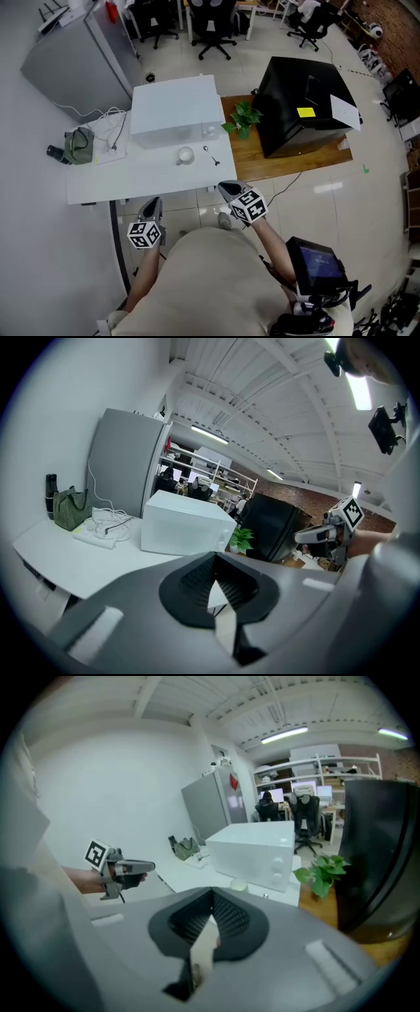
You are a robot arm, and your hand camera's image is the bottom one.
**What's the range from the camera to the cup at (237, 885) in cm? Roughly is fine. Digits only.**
41

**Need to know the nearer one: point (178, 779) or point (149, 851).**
point (149, 851)

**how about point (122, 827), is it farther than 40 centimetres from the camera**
yep

